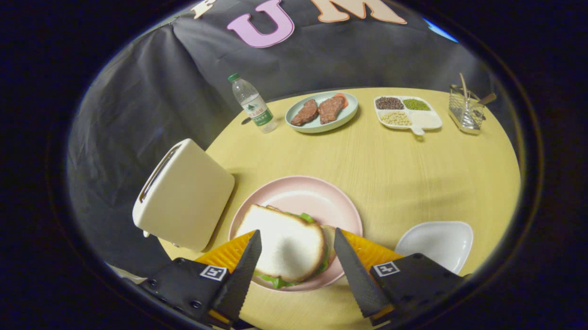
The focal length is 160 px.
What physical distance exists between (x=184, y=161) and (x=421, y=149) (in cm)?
44.0

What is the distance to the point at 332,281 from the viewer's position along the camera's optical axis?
5.20 inches

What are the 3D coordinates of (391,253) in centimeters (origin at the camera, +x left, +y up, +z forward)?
(-7.1, -7.4, 7.8)

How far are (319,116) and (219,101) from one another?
2.222ft

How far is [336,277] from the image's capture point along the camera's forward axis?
13.6 cm

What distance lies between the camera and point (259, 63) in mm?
532

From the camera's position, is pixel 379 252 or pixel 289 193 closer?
pixel 379 252

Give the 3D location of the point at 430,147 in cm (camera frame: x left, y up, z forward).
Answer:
(-26.4, 4.4, 21.3)

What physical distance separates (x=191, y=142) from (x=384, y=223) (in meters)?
0.357

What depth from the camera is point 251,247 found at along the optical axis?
0.351ft

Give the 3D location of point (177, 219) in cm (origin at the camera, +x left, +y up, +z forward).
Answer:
(21.2, -10.8, 20.4)

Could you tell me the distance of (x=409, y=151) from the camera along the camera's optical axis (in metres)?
0.232

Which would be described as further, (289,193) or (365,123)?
(365,123)

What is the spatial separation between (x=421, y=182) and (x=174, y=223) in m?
0.427

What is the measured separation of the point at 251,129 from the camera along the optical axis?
0.539 metres

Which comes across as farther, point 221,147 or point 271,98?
point 271,98

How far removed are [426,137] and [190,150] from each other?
469 millimetres

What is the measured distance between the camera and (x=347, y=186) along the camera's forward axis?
0.240m

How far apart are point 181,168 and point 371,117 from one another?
43.1cm

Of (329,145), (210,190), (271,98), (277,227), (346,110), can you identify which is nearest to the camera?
(277,227)

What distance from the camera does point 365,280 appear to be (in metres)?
0.055

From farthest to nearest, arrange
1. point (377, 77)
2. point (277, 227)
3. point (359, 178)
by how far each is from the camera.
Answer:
point (377, 77), point (359, 178), point (277, 227)

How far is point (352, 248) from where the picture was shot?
96 millimetres
